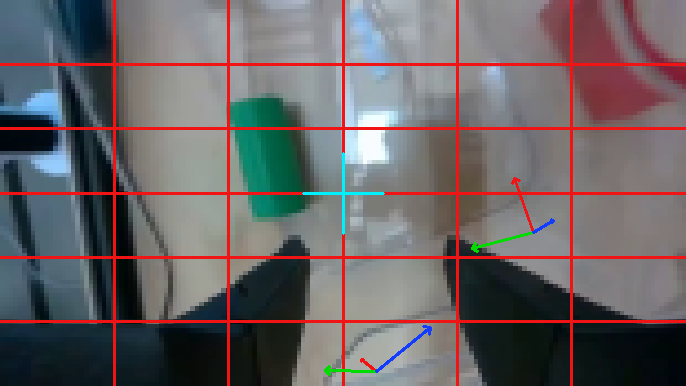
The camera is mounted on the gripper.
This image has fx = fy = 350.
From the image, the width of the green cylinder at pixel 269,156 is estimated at 3.0 cm.
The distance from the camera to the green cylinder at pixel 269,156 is 17.4 cm.
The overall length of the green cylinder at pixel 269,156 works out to 6.2 cm.
